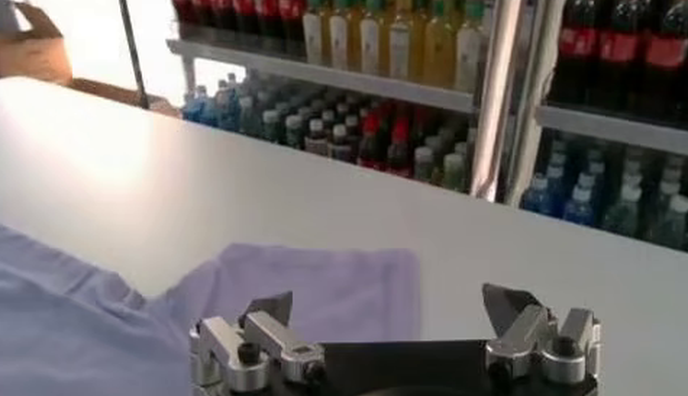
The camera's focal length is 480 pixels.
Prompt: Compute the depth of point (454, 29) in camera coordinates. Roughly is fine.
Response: The depth is 893 mm.

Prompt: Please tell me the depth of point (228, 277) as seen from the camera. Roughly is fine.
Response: Somewhere near 353 mm.

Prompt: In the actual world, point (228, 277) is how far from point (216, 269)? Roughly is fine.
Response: ~14 mm

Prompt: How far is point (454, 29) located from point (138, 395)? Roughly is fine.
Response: ~826 mm

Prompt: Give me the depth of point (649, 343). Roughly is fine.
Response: Close to 288 mm.

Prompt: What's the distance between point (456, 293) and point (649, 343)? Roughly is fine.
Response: I'd say 125 mm.

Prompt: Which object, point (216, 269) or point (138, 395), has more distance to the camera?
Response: The more distant is point (216, 269).

